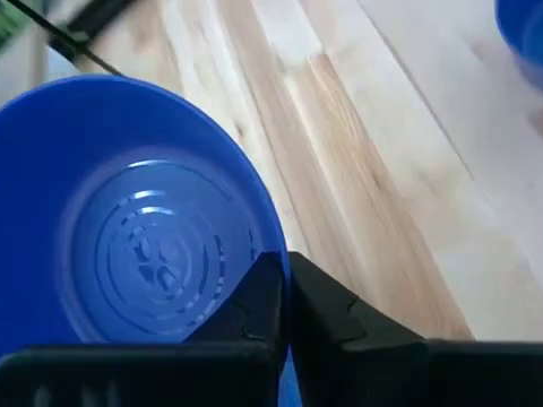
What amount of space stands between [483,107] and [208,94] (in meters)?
0.27

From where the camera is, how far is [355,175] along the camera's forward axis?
0.29 meters

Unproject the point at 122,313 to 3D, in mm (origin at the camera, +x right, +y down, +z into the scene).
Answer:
(-61, 45, 145)

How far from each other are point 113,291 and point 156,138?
2.56 inches

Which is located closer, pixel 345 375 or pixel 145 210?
pixel 345 375

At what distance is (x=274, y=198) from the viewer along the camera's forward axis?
319mm

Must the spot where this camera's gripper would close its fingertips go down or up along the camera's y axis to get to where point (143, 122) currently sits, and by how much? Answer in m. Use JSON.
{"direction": "up", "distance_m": 0.049}

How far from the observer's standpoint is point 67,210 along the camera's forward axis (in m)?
0.14

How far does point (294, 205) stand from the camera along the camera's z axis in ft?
1.01

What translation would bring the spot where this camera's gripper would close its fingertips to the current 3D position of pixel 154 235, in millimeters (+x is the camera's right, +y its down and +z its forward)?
(-51, -7, 35)

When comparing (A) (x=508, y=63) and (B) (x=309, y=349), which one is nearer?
(B) (x=309, y=349)

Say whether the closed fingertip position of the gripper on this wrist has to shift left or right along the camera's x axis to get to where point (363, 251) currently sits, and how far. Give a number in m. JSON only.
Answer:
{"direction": "right", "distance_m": 0.062}

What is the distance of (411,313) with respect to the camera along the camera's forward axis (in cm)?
24.0

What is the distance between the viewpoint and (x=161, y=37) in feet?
1.61

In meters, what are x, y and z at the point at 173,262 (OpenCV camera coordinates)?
(-0.039, 0.024, 0.144)

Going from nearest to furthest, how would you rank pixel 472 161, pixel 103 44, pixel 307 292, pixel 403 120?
pixel 307 292, pixel 472 161, pixel 403 120, pixel 103 44

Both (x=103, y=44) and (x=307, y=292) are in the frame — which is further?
(x=103, y=44)

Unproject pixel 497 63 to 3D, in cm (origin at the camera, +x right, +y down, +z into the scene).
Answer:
(15.8, -9.8, 26.5)

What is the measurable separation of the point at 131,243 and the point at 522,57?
0.23 meters

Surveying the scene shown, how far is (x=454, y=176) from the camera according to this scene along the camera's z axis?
0.835 feet

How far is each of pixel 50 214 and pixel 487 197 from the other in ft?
0.81

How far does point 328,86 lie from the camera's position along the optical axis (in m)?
0.33

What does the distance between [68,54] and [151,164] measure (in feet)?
1.92

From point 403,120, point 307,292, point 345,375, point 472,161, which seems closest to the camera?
point 345,375

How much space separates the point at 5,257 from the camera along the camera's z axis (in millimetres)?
131

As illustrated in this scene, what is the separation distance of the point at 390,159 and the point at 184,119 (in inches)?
7.74

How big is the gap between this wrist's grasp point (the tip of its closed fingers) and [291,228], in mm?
192
